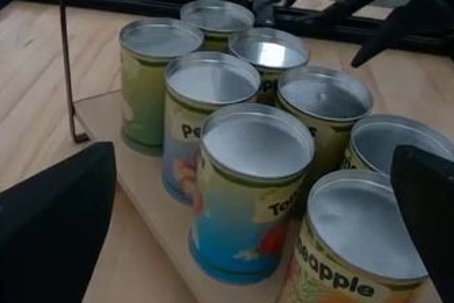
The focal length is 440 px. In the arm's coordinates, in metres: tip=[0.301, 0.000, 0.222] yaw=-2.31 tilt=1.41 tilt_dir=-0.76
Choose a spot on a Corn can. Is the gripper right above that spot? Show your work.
Corn can: pixel (273, 49)
Going straight down, the gripper lands: below the picture
Offset right in the picture ≈ 0.037 m
Offset up in the picture ≈ 0.242 m
Picture right, in the arm's axes = (cos(yaw), sin(yaw)) = (cos(-2.31), sin(-2.31)) = (-0.674, -0.739)
Picture up, in the arm's axes = (-sin(yaw), cos(yaw)) = (0.739, -0.674)
Move = offset right × picture right + offset up × picture up = 0.037 × (-0.674, -0.739) + 0.242 × (0.739, -0.674) = (0.154, -0.190) m
Target = tip + move = (0.301, 0.000) + (0.154, -0.190) = (0.455, -0.190) m
Length of the move = √(0.154² + (-0.190)²) = 0.245 m
Lined up (within 0.02 m)? 0.245 ≥ 0.02, so no
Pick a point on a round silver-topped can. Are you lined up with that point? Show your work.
Round silver-topped can: pixel (156, 40)
Going straight down, the gripper lands: below the picture
Offset right in the picture ≈ -0.057 m
Offset up in the picture ≈ 0.238 m
Picture right, in the arm's axes = (cos(yaw), sin(yaw)) = (cos(-2.31), sin(-2.31)) = (-0.674, -0.739)
Picture up, in the arm's axes = (-sin(yaw), cos(yaw)) = (0.739, -0.674)
Move = offset right × picture right + offset up × picture up = -0.057 × (-0.674, -0.739) + 0.238 × (0.739, -0.674) = (0.214, -0.118) m
Target = tip + move = (0.301, 0.000) + (0.214, -0.118) = (0.515, -0.118) m
Length of the move = √(0.214² + (-0.118)²) = 0.244 m
Lined up (within 0.02 m)? 0.244 ≥ 0.02, so no
